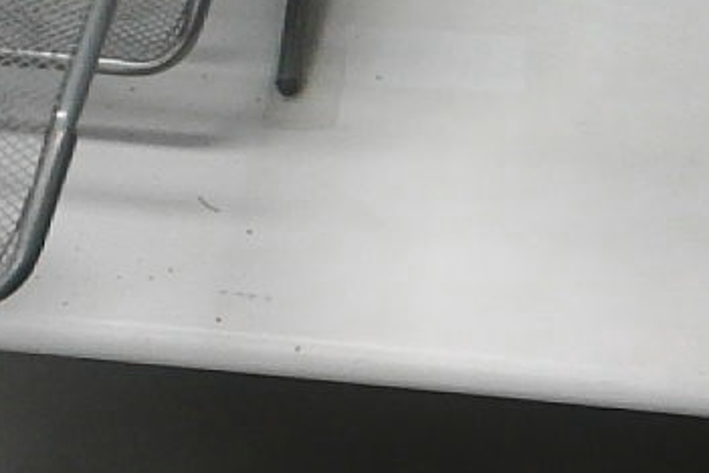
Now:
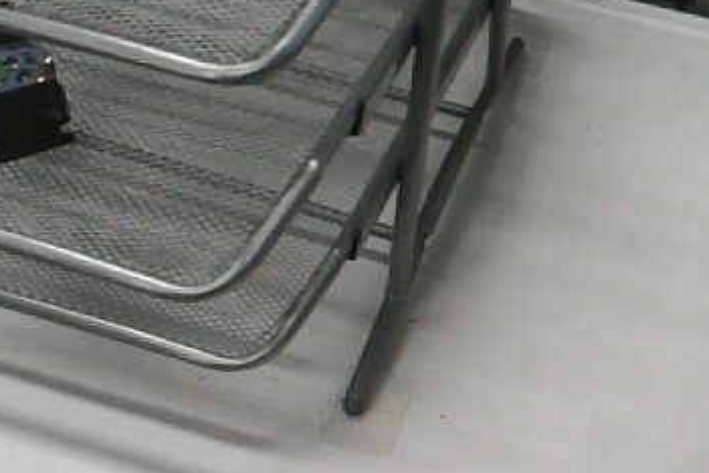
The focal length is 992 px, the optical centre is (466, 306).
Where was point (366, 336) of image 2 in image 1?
[283, 12]
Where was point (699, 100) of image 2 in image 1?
out of view
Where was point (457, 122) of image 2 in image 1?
out of view
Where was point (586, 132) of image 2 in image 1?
out of view
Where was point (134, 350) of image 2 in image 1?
[56, 75]
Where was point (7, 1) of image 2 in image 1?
out of view
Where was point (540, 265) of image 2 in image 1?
out of view
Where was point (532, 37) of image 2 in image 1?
out of view
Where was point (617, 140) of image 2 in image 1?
out of view
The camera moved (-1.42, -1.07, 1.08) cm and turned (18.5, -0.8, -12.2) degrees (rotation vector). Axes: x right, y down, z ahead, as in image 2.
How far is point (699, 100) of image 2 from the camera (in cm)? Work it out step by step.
In image 1: out of view, so can't triangulate
Estimated depth ≈ 57.3 cm
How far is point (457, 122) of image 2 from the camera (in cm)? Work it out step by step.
In image 1: out of view, so can't triangulate
Estimated depth ≈ 52.4 cm
